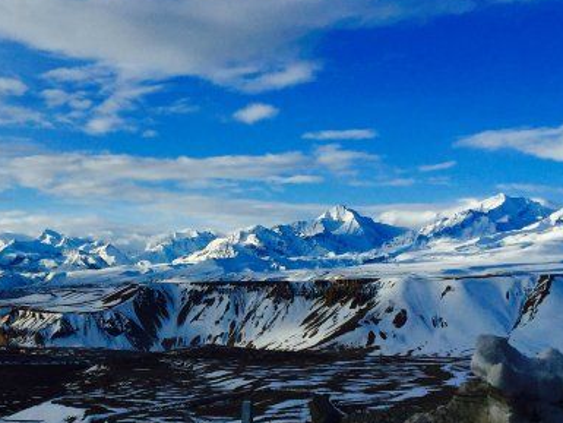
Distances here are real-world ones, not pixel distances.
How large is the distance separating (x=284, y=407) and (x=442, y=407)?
57570 mm

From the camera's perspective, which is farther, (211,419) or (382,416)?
(211,419)

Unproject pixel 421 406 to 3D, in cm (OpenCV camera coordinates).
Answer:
(1055, 1466, 5343)

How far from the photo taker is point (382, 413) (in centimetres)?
4581

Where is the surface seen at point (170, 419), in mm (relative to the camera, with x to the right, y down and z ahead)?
(-11265, 20943, 70012)

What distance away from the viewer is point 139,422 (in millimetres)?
67600

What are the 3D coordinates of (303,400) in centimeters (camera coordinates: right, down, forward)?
(240, 2117, 7874)

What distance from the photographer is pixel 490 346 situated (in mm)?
17098

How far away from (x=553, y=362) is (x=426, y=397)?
61.1 metres

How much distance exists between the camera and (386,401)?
73.6 m

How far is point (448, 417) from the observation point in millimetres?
17850

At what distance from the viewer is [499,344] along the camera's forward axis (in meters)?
17.1

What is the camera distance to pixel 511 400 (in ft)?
54.5

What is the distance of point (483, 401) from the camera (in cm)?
1736

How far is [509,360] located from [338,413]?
63.4 feet

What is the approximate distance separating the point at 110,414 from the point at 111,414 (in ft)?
1.11

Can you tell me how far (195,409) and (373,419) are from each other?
43262 millimetres

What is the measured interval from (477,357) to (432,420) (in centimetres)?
218

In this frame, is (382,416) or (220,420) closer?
(382,416)

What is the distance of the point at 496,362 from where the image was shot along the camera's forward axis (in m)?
16.7
